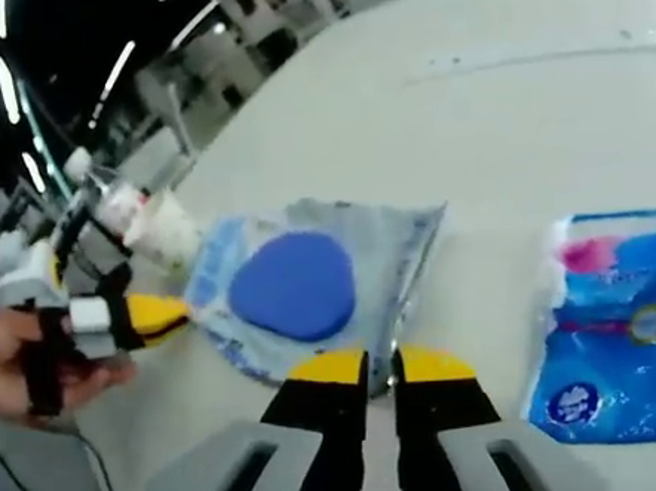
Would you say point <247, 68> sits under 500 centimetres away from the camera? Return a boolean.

True

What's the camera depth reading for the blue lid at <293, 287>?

19.5 centimetres

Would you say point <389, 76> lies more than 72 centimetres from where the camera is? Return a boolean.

False

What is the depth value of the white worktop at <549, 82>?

18.0 centimetres

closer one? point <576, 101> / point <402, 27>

Point <576, 101>

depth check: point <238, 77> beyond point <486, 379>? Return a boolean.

True

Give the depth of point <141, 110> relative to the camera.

353.0 centimetres

